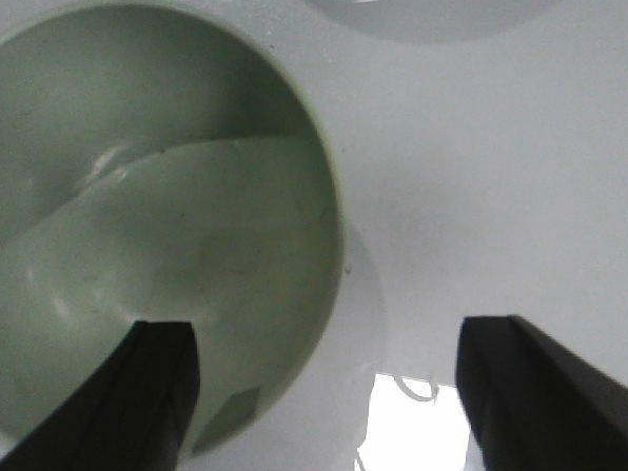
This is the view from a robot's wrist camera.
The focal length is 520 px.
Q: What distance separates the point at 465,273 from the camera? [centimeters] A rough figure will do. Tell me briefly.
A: Around 21 centimeters.
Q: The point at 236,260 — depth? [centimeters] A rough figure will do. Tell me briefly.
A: Looks like 21 centimeters.
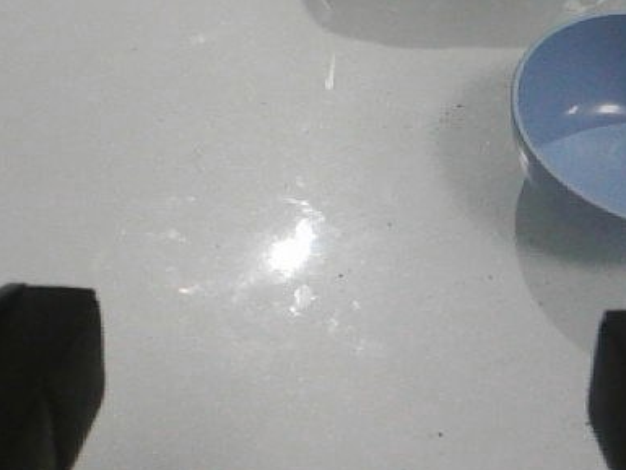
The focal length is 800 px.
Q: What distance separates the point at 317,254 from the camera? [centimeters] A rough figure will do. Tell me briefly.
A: Around 39 centimeters.
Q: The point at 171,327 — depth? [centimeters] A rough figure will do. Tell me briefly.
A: Looks like 37 centimeters.
